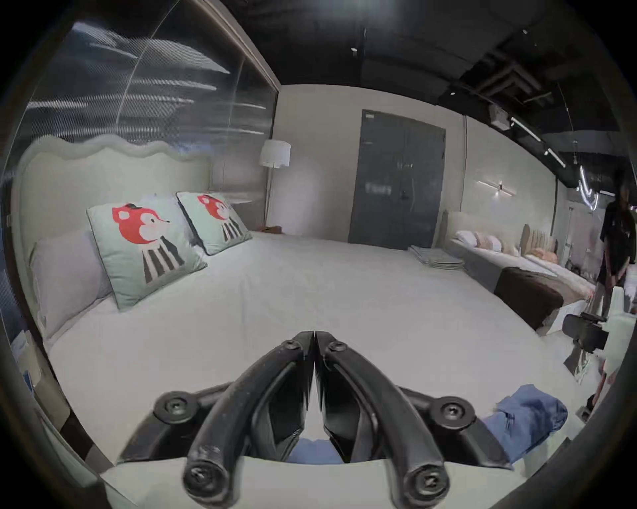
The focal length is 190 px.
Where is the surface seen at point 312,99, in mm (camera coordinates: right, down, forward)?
(-113, -2476, 2341)

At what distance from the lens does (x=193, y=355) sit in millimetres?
300

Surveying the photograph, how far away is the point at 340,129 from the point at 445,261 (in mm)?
2472

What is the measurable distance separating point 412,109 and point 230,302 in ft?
11.452

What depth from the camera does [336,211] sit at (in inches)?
111.69

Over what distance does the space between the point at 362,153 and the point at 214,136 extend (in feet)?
6.795

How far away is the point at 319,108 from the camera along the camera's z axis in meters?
2.382

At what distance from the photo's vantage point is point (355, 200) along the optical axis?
9.052 ft

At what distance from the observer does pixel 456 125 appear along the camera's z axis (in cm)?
215.2

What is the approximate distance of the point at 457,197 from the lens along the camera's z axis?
2530 mm

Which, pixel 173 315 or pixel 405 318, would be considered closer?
pixel 173 315

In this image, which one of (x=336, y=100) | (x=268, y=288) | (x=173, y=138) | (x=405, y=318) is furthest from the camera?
(x=336, y=100)

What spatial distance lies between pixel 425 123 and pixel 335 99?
4.925ft

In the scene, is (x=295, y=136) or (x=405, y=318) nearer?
(x=405, y=318)

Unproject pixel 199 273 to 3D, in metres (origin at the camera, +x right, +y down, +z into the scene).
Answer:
(-0.466, 0.077, 0.642)

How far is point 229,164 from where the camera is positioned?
5.523 ft

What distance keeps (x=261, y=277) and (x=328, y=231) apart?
2318 mm

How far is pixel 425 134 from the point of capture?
2309 mm

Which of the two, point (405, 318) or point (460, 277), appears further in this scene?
point (460, 277)

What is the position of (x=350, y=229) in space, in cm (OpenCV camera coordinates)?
(49.1, -38.3, 290.0)

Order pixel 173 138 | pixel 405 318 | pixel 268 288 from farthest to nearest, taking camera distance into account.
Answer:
pixel 173 138 → pixel 268 288 → pixel 405 318

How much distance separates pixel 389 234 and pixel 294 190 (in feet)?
5.420

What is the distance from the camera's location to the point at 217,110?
48.05 inches
